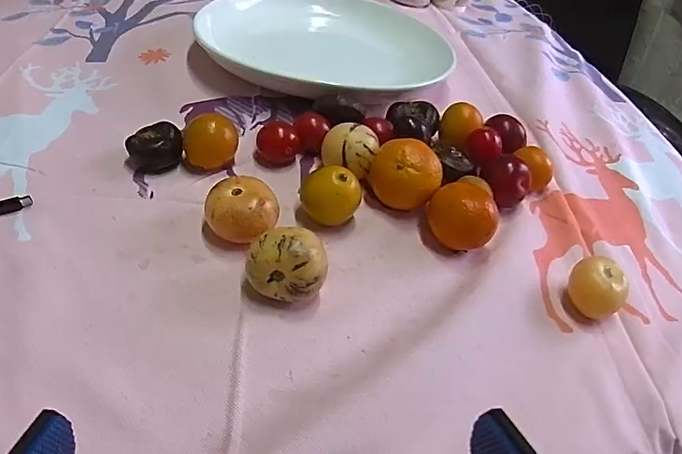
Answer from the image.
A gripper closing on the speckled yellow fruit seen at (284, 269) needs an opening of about 4.1 centimetres.
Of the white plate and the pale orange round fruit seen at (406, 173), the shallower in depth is the pale orange round fruit.
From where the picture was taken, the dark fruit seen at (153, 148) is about 31.3 centimetres away.
